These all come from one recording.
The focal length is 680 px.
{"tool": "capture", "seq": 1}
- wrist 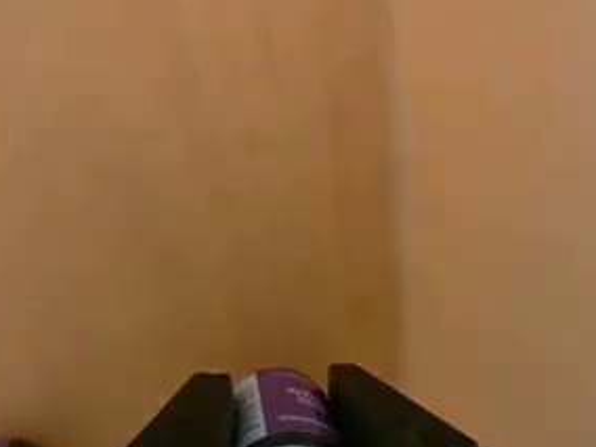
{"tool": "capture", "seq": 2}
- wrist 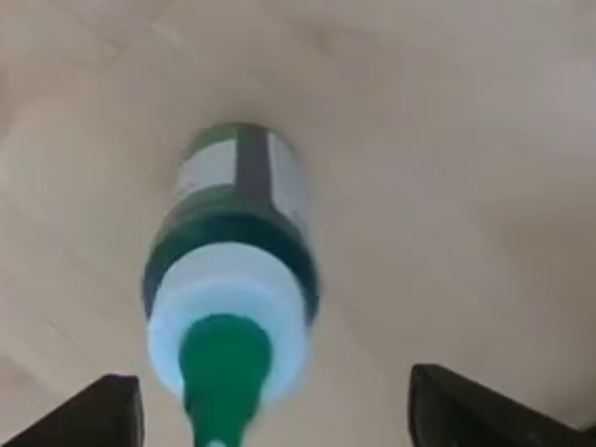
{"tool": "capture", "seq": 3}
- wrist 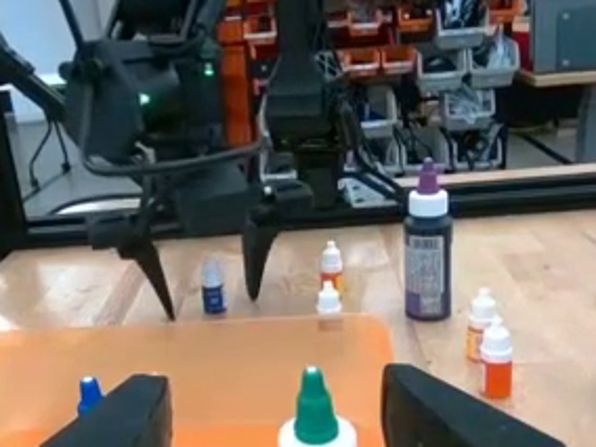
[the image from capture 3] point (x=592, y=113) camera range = 226.9 centimetres
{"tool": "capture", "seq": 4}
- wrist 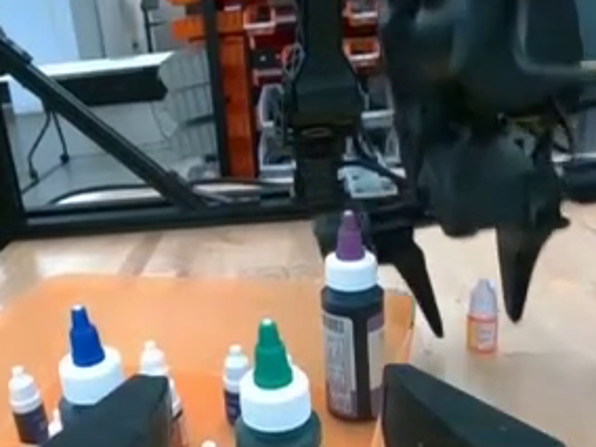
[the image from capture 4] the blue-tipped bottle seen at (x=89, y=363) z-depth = 28.6 centimetres
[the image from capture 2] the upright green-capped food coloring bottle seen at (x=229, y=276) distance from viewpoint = 12.8 centimetres
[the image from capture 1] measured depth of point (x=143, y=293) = 11.0 centimetres
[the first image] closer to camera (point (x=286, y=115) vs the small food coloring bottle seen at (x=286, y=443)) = The small food coloring bottle seen at (x=286, y=443)
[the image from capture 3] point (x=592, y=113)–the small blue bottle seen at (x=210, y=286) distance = 200.2 centimetres
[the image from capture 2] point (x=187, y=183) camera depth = 17.4 centimetres
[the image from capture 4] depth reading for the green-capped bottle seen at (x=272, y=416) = 25.6 centimetres
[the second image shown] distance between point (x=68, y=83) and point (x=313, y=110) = 7.0 centimetres
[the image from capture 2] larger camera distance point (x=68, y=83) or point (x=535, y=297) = Point (x=535, y=297)
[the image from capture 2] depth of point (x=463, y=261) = 22.1 centimetres
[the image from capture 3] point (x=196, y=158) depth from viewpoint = 48.7 centimetres
